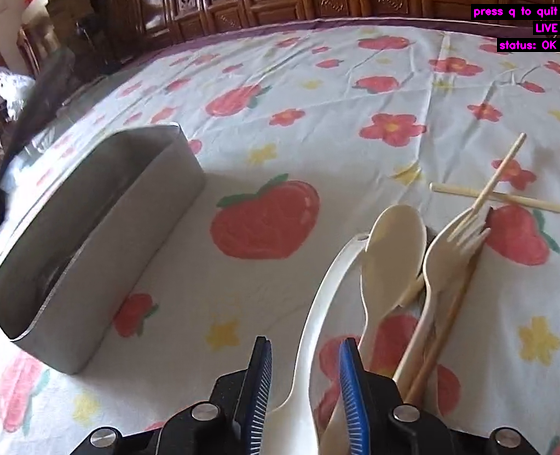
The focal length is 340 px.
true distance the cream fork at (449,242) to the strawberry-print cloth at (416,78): 0.26 metres
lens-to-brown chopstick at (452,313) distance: 0.15 metres
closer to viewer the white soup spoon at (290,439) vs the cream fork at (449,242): the white soup spoon
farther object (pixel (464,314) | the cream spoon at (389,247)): the cream spoon at (389,247)
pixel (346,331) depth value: 0.16 metres
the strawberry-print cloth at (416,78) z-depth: 0.34 metres
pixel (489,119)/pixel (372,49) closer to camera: pixel (489,119)
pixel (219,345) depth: 0.18 metres
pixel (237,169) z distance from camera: 0.29 metres
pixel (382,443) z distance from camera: 0.06 metres
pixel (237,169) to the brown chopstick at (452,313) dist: 0.21 metres
